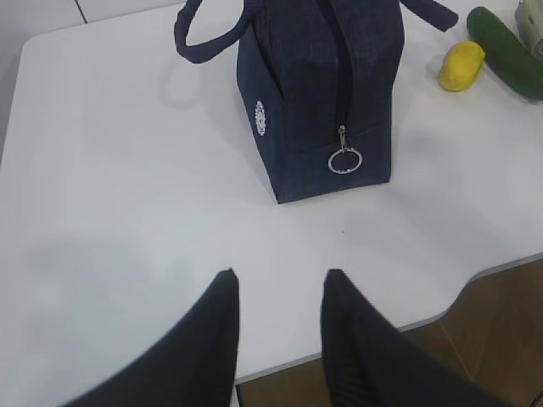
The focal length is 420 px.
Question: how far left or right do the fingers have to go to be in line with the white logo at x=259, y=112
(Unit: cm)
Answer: Left: 1.7 cm.

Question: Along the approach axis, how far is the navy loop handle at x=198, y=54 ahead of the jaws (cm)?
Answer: 28.8 cm.

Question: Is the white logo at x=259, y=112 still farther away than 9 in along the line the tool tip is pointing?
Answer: Yes.

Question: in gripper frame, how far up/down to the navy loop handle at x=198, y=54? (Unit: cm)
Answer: Up: 5.5 cm.

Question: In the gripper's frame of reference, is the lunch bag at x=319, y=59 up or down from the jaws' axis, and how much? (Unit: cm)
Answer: Up: 5.5 cm.

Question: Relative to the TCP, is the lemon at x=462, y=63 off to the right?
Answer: Yes.

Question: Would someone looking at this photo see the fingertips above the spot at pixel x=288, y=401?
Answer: Yes.

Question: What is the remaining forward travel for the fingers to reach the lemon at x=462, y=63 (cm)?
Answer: 38.9 cm.

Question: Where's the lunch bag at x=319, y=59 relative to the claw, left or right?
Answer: Right.

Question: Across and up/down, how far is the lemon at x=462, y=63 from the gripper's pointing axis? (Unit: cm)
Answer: Right: 20.7 cm and up: 3.9 cm.

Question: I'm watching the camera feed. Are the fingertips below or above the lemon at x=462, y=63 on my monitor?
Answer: Below.

